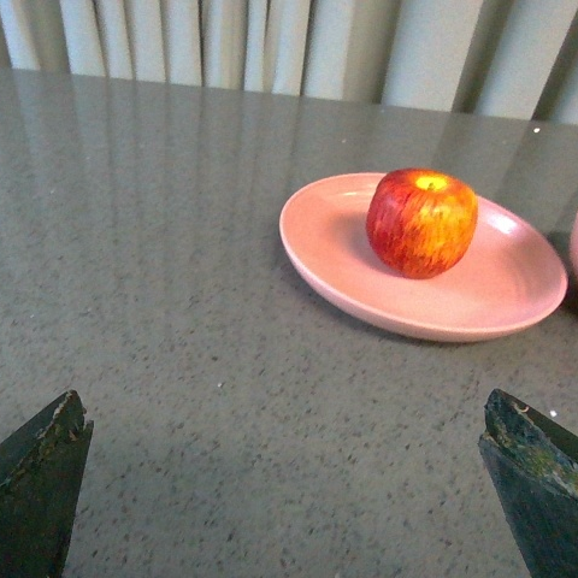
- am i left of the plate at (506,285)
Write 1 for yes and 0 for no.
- 1
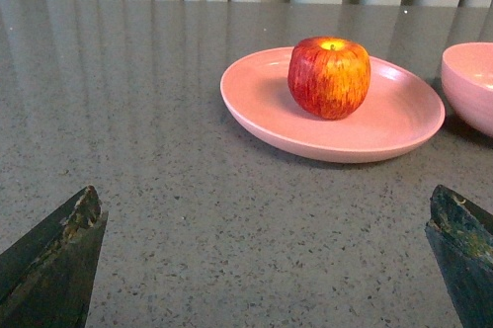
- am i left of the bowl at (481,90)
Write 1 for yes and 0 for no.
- 1
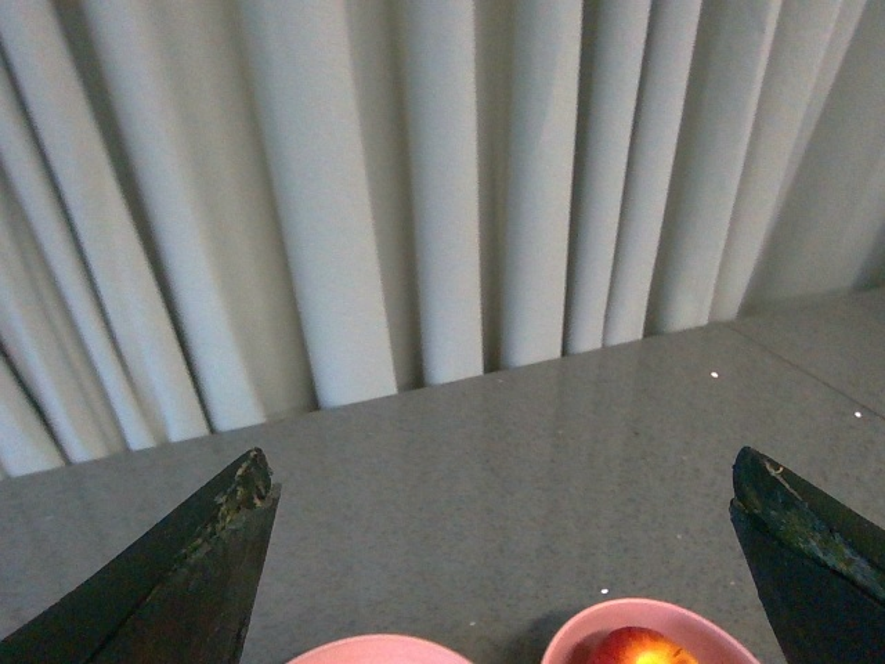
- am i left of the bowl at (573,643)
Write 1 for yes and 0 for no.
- 1
